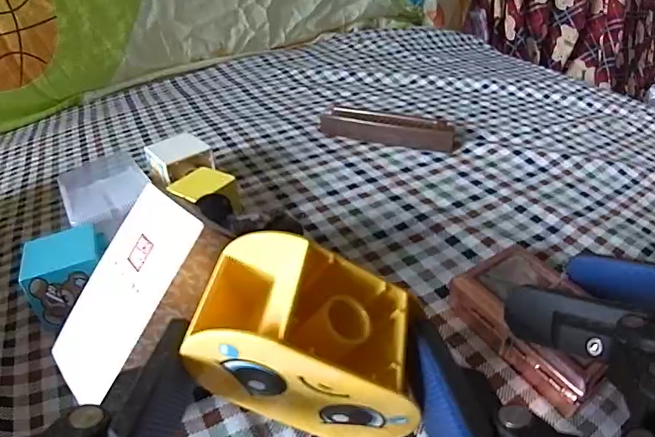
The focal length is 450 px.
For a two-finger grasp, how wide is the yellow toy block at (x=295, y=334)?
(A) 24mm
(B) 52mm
B
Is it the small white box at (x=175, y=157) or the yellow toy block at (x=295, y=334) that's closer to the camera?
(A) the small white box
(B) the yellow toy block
B
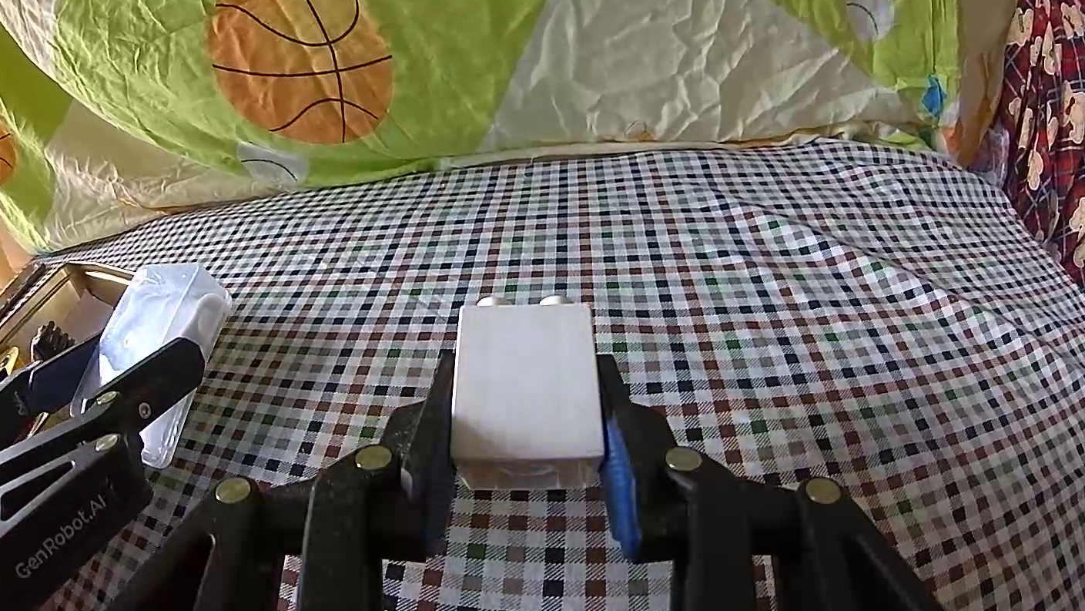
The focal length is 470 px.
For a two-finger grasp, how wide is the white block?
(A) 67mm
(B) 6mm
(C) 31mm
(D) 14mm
C
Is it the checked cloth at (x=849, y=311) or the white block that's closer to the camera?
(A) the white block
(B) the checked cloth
A
